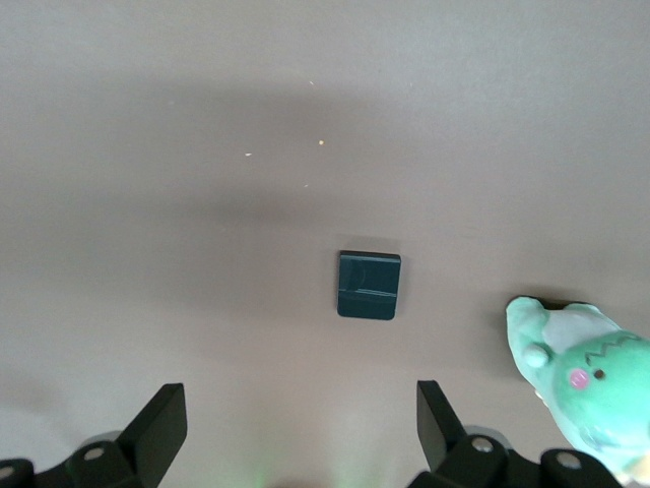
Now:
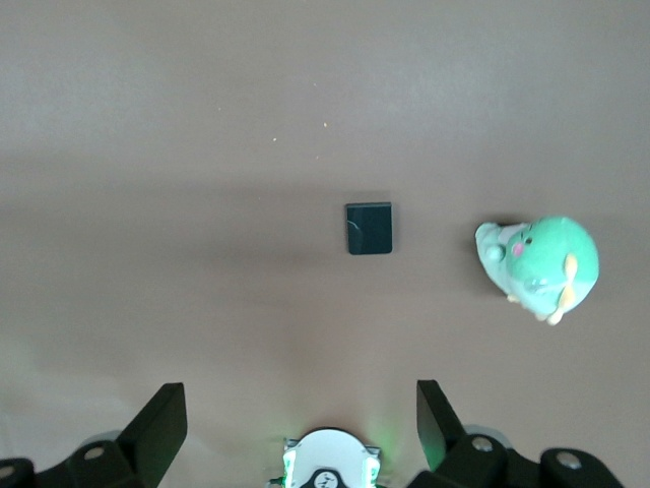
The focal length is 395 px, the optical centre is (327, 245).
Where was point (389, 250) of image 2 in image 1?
[390, 316]
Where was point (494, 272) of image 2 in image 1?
[527, 374]
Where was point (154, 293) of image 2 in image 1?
[85, 326]
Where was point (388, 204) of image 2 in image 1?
[396, 259]
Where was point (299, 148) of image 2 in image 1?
[281, 170]
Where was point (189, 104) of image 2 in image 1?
[127, 89]
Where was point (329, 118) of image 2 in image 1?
[327, 133]
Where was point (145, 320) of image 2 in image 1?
[75, 355]
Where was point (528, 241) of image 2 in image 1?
[598, 374]
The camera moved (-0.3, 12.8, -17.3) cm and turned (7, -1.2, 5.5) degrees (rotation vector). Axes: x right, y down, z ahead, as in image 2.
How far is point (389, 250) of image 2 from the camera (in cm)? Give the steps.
Match in image 1: (390, 316)
Lens distortion: small
Corrected for the turn = (390, 316) rotated by (-7, 1.2, -5.5) degrees = (410, 360)
Shift in y = 360 − 250 = 110 px
Pixels from centre = 360 − 245 = 115 px
Depth = (focal length × move down − pixels from centre × move ahead) ÷ shift = (395 × 12.8 − 115 × (-17.3)) ÷ 110 = (5056 − (-1989.5)) ÷ 110 = 7045.5 ÷ 110 = 64.0 cm
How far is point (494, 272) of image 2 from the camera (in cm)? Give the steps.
Match in image 1: (527, 374)
Lens distortion: small
Corrected for the turn = (527, 374) rotated by (-7, 1.2, -5.5) degrees = (562, 410)
Shift in y = 410 − 272 = 138 px
Pixels from centre = 410 − 245 = 165 px
Depth = (focal length × move down − pixels from centre × move ahead) ÷ shift = (395 × 12.8 − 165 × (-17.3)) ÷ 138 = (5056 − (-2854.5)) ÷ 138 = 7910.5 ÷ 138 = 57.3 cm
